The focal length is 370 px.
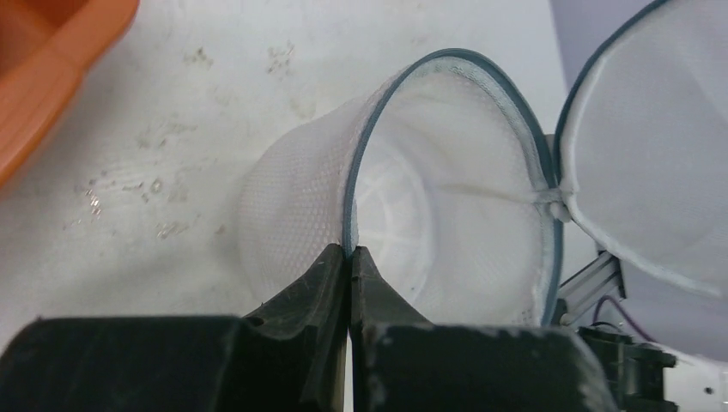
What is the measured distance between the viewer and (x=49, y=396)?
29 mm

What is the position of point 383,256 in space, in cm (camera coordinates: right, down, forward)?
(1.5, 3.2, 26.0)

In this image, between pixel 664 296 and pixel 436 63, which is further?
pixel 664 296

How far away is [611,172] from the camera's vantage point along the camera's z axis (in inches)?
8.03

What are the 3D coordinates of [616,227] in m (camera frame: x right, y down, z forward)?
(0.145, 0.009, 0.210)

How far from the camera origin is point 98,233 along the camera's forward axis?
0.799 feet

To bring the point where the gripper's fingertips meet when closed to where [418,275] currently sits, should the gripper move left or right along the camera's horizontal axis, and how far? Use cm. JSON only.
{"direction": "right", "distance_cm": 4.4}

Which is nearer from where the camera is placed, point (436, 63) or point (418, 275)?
point (436, 63)

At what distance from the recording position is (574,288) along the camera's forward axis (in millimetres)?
595

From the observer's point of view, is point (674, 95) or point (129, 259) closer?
point (674, 95)

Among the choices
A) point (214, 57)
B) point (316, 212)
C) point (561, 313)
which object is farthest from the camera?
point (561, 313)

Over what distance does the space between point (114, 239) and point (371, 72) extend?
0.906ft

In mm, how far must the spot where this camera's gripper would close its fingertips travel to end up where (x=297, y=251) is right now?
30

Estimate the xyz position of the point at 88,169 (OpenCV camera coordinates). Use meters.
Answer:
(-0.180, -0.027, 0.242)

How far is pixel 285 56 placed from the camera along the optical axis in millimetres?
329

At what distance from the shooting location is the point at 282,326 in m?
0.07

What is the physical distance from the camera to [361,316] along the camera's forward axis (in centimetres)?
7.9

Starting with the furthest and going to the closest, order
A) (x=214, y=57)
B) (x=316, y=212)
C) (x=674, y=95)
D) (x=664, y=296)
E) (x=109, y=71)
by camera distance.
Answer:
(x=664, y=296)
(x=214, y=57)
(x=109, y=71)
(x=674, y=95)
(x=316, y=212)

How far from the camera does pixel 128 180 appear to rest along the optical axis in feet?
0.84

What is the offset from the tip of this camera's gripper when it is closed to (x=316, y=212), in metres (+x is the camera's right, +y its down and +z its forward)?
(-0.014, -0.016, 0.009)

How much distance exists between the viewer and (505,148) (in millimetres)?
221

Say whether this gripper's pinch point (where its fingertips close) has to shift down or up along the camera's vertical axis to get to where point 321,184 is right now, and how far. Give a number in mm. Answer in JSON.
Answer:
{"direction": "up", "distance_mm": 28}

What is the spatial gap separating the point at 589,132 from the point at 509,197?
56mm

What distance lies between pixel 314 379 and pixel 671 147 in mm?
217

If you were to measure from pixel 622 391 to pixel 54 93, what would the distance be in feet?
1.68

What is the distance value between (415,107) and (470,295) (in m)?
0.12
